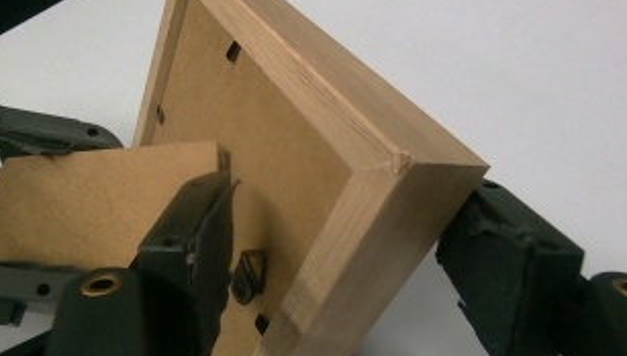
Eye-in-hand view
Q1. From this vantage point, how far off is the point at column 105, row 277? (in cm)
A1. Approximately 6.5 centimetres.

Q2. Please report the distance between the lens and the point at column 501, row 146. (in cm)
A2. The depth is 20.0 centimetres.

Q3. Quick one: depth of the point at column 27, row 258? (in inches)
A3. About 5.1 inches.

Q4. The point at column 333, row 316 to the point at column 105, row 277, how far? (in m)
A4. About 0.040 metres apart.

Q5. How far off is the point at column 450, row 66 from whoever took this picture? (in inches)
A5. 9.4 inches, roughly.

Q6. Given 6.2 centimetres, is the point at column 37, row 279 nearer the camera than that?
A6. no

